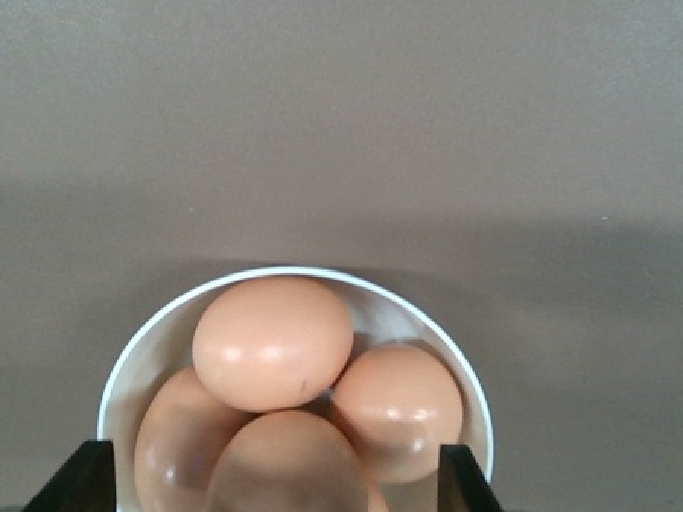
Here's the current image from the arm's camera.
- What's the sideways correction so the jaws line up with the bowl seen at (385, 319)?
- That's 3.2 cm right.
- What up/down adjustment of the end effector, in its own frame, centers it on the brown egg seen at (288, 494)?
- Go 0.2 cm down.
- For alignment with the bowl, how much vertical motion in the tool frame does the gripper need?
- Looks like 3.2 cm up.
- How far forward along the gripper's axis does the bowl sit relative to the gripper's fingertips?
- Something like 3.2 cm.
